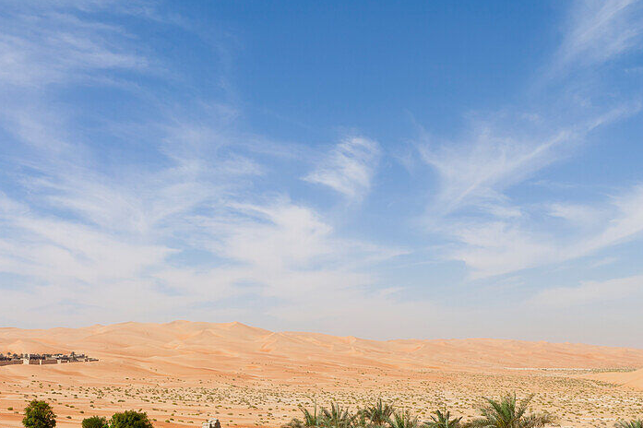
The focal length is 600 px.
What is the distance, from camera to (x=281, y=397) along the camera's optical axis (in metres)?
69.7

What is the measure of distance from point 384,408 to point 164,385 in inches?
2070

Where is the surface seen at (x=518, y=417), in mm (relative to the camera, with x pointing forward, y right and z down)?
(24340, 7941, 8278)

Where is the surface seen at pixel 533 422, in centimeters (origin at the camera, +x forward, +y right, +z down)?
(2423, 849, 845)

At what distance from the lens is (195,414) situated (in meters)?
51.8

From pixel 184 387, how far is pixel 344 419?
170 ft

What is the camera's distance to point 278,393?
73598 millimetres

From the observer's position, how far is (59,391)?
6236cm

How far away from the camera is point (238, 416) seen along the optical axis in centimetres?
5288

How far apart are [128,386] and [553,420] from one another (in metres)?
48.7

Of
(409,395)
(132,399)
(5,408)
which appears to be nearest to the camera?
(5,408)

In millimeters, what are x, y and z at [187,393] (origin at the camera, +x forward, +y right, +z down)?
(68065, -15743, 21137)

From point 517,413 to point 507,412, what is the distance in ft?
1.52

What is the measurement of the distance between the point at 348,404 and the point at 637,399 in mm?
38737

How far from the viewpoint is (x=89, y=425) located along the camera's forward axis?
32718mm

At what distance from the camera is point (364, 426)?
26.9 metres

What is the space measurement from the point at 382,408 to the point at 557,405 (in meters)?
46.0

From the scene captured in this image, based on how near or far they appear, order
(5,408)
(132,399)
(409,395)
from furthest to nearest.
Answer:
1. (409,395)
2. (132,399)
3. (5,408)

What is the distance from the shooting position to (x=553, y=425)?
47856 millimetres

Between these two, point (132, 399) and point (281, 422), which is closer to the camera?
point (281, 422)

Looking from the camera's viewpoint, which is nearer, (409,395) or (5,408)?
(5,408)

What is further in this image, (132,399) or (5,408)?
(132,399)

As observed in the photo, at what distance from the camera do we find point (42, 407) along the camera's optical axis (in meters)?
28.4
